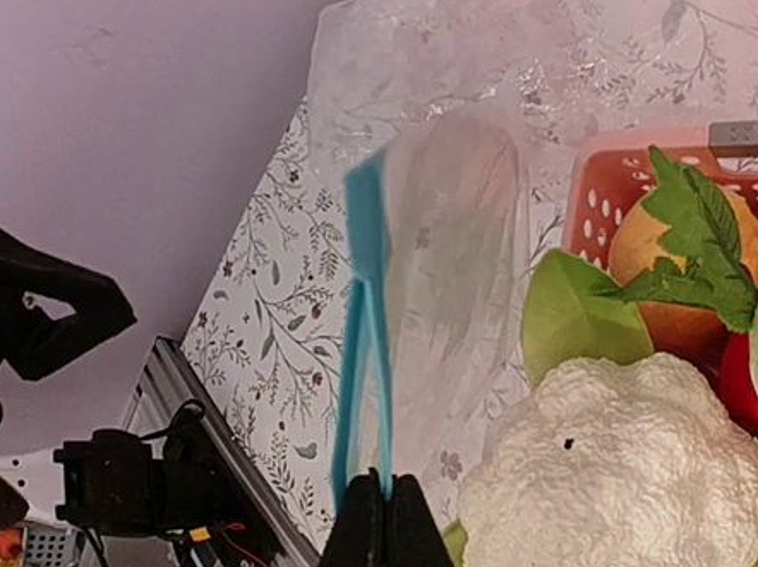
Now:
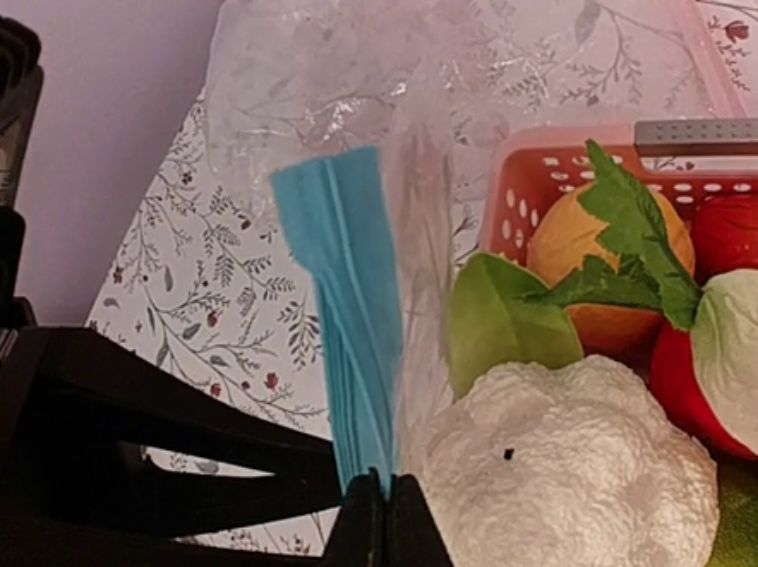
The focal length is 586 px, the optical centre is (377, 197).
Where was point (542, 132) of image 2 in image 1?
[623, 134]
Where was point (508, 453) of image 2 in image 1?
[568, 442]
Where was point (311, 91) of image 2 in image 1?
[409, 93]
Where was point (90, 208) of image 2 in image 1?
[200, 205]
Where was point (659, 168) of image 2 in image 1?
[741, 168]
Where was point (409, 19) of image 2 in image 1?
[502, 20]
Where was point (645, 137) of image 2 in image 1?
[719, 139]
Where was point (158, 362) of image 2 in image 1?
[264, 351]
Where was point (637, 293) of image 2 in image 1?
[697, 294]
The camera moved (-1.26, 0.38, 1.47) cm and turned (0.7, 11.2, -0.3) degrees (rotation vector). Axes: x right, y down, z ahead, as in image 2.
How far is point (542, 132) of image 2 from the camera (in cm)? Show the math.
Match in image 1: (623, 134)
Lens distortion: too large to triangulate
Depth by eye ≈ 25.0 cm
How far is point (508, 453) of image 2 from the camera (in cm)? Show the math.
Match in image 1: (568, 442)
Lens distortion: too large to triangulate
Depth by eye ≈ 16.1 cm
